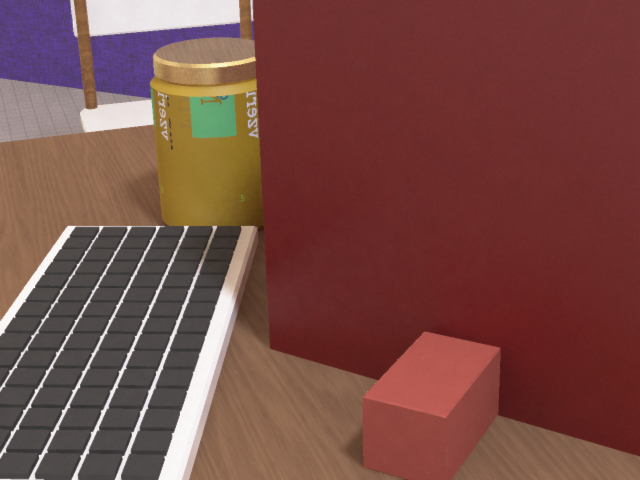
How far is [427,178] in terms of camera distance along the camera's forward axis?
0.533 meters

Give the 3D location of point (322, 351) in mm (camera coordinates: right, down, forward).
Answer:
(1, 60, 607)

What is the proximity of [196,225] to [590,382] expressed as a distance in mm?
327

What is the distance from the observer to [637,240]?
0.486 m

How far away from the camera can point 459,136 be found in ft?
1.694

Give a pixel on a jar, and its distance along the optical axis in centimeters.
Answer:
(207, 133), 73.8 centimeters

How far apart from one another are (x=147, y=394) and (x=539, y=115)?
23.1 cm

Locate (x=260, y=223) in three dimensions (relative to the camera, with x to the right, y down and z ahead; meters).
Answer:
(-0.041, -0.011, 0.775)

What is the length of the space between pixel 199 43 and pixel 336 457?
35.4 centimetres

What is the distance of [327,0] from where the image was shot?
529mm

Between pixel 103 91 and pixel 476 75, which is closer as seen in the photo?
pixel 476 75

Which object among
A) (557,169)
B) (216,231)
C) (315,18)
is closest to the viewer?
(557,169)

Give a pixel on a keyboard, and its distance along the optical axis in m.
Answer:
(119, 351), 0.594 m

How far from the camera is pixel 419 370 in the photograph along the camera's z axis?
52.4cm

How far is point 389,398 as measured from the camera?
19.78 inches

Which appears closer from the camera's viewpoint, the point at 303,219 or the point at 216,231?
the point at 303,219

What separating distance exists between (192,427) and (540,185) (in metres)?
0.195

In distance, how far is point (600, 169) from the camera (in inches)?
19.07

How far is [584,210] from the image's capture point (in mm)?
495
